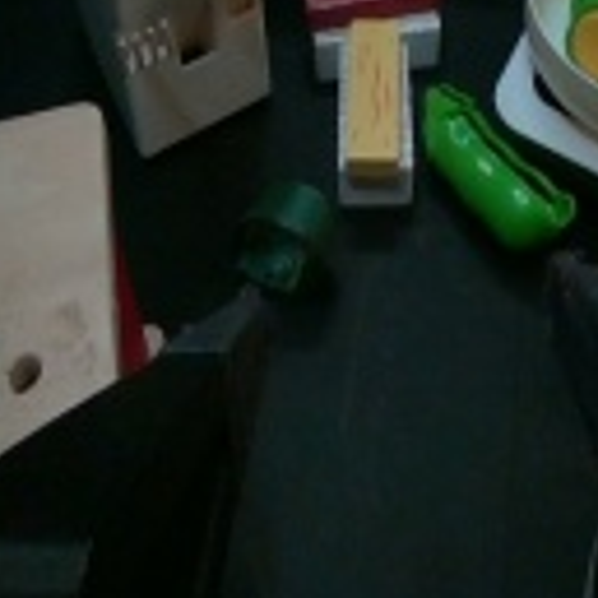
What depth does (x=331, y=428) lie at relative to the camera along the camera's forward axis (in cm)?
29.8

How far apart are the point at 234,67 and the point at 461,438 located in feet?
0.561

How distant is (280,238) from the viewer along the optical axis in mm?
317

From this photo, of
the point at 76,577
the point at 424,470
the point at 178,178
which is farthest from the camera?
the point at 178,178

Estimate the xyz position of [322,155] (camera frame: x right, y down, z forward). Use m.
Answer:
(0.012, -0.054, 0.361)

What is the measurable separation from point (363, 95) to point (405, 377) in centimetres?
10.4

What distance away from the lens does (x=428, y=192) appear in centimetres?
34.4

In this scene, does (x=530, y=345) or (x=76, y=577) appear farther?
(x=530, y=345)

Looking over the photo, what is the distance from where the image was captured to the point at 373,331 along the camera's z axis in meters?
0.315

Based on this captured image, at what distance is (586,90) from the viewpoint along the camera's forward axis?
0.300 m

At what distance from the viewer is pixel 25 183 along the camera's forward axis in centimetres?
22.3

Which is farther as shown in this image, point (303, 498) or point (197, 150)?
point (197, 150)

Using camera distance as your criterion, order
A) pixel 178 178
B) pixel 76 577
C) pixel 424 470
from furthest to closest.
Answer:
pixel 178 178 > pixel 424 470 > pixel 76 577

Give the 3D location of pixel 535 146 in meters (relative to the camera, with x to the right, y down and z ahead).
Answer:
(0.110, -0.053, 0.325)

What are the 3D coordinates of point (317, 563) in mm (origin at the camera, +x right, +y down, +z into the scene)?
(8, 72, 276)

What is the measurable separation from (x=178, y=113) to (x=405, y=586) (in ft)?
0.635

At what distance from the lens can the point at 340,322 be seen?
0.318m

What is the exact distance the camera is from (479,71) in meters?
0.379

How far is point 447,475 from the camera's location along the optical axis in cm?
28.5

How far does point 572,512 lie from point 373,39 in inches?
7.49

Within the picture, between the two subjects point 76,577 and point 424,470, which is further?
point 424,470

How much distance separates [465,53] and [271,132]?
0.113 metres

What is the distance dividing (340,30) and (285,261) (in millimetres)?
113
